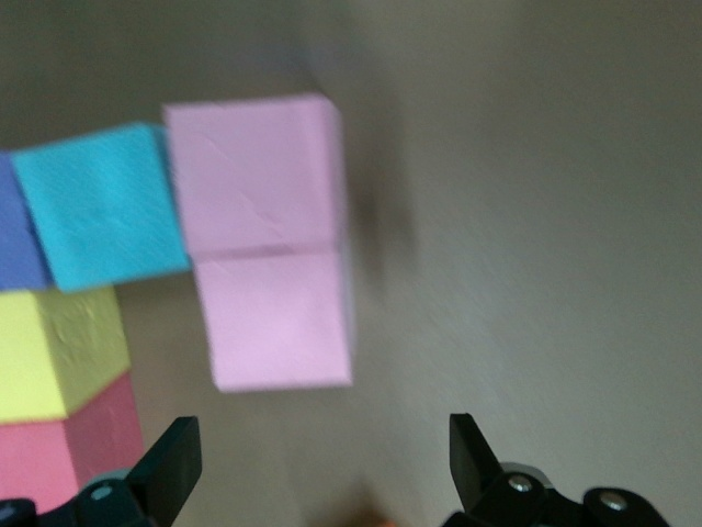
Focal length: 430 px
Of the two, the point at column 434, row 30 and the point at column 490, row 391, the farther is the point at column 490, row 391.
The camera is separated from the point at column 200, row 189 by 169 mm.
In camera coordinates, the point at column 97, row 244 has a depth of 175 mm.
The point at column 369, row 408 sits 255 mm from the camera.
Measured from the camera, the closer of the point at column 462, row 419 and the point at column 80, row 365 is the point at column 462, row 419.
